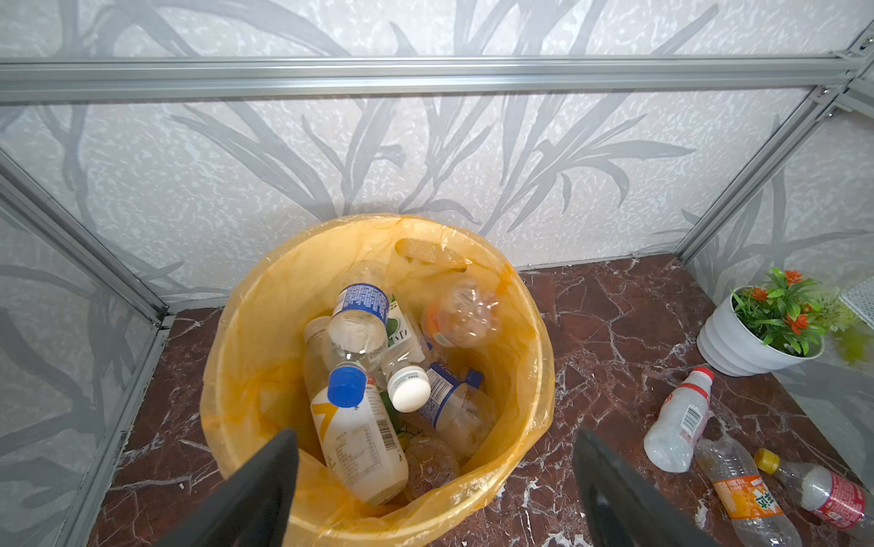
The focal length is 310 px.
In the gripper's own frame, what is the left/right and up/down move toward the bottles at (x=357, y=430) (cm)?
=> It's 7.1 centimetres left and 15.8 centimetres down in the gripper's frame.
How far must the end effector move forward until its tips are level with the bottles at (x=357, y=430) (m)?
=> 0.125 metres more.
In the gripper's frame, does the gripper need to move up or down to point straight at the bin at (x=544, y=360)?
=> To aim directly at the bin at (x=544, y=360), the end effector must shift, in its own frame, down.
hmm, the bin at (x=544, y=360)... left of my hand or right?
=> The bin at (x=544, y=360)? right.
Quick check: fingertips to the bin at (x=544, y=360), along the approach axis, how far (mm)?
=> The bin at (x=544, y=360): 123 millimetres.
